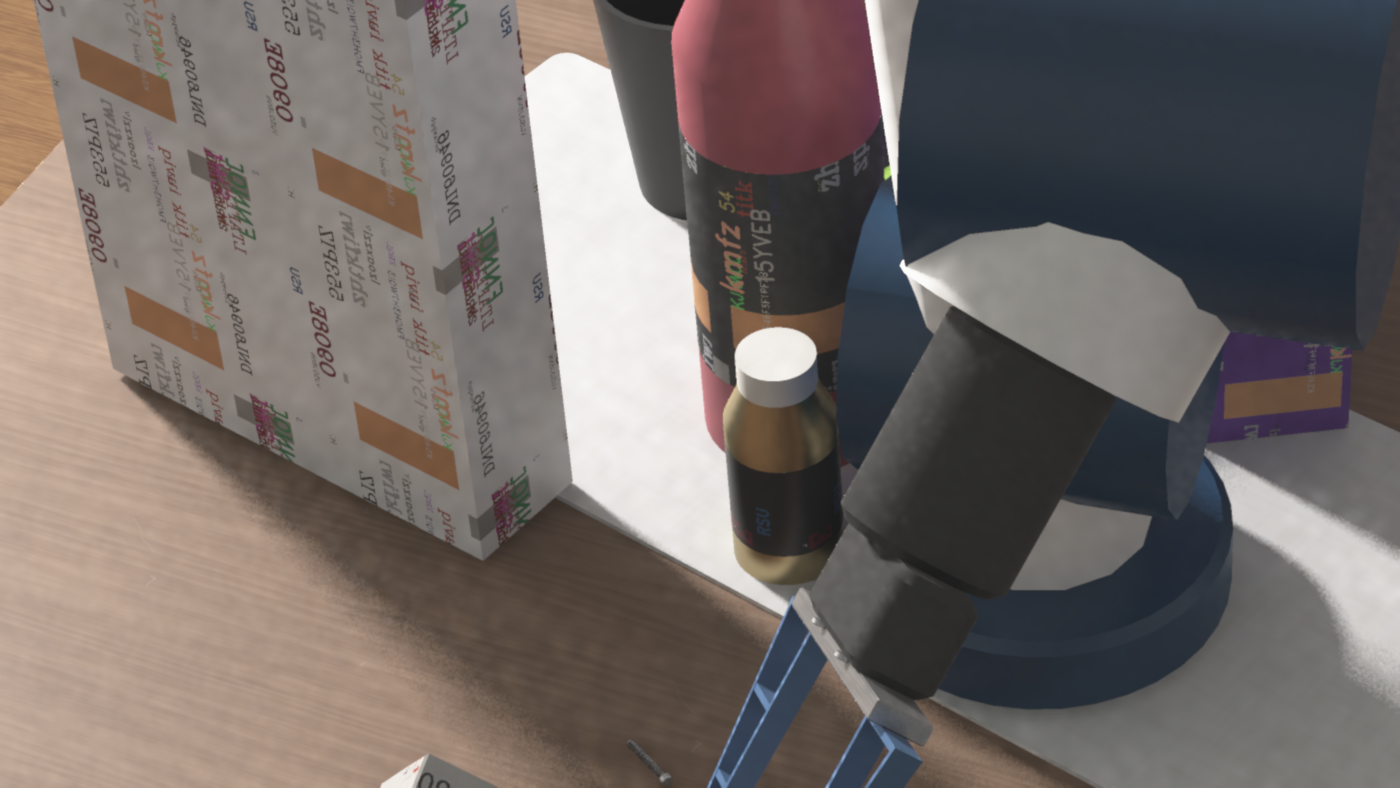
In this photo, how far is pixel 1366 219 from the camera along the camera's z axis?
101.0cm

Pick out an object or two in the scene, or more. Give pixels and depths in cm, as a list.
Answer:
- bottle (782, 460): 149.4 cm

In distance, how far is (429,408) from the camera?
4.982ft

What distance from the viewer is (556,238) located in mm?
1702

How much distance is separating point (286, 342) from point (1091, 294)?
0.593 meters

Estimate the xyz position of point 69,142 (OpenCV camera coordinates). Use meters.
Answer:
(-0.246, -0.098, 1.576)

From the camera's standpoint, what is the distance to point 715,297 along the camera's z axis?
60.58 inches

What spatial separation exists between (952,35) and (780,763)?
1.654ft

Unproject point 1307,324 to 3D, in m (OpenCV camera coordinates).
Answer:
(0.154, -0.018, 1.028)

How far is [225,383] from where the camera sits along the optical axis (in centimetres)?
160.5

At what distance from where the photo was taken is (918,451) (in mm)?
1052

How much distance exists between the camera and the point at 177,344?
5.287 feet

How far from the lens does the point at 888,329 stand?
1.411 meters

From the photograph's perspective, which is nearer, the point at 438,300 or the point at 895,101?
the point at 895,101

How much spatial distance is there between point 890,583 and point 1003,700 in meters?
0.440

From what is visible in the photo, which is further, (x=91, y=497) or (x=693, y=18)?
(x=91, y=497)

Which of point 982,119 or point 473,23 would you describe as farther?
point 473,23

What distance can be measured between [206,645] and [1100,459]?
1.180 feet
